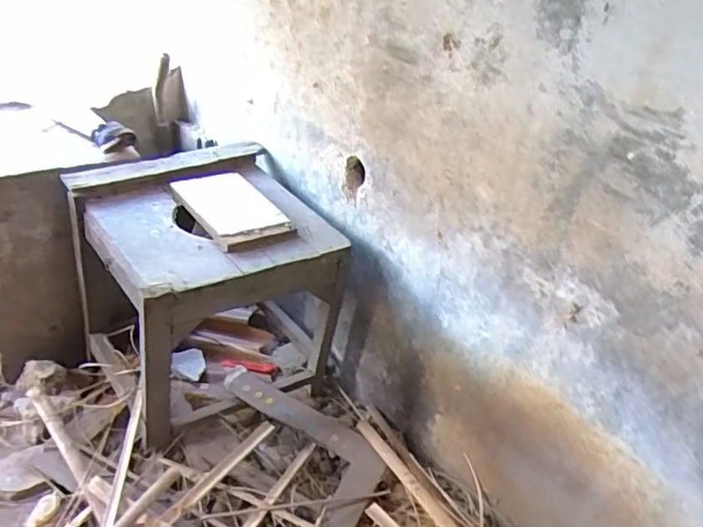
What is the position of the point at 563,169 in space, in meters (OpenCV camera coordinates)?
(0.300, -0.133, 0.818)

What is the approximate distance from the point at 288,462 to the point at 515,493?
0.453 m

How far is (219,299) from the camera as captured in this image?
99.5 centimetres

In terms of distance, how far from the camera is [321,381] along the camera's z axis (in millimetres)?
1401

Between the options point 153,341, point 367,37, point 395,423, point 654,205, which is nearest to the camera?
point 654,205

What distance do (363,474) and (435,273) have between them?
44.6 cm

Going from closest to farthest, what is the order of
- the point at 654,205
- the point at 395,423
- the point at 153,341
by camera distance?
the point at 654,205, the point at 153,341, the point at 395,423

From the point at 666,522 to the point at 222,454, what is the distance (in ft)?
2.593

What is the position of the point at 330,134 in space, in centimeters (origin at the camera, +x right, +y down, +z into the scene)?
(-4.5, -27.5, 123.3)

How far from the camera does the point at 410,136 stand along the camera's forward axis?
107.0 cm

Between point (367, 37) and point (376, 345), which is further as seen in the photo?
point (376, 345)

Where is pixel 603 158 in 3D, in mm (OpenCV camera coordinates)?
(341, -142, 782)

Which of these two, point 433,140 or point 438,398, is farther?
point 438,398

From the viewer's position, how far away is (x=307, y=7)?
1.278 m

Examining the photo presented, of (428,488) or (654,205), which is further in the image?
(428,488)

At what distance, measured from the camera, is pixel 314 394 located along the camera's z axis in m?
1.388

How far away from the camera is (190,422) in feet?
4.046

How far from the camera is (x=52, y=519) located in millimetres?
1005

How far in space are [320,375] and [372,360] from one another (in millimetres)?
149

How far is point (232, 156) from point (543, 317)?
2.757ft

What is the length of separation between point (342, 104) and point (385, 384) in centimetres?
61.4

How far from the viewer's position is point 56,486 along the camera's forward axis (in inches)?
41.63

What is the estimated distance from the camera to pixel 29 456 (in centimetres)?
109.4
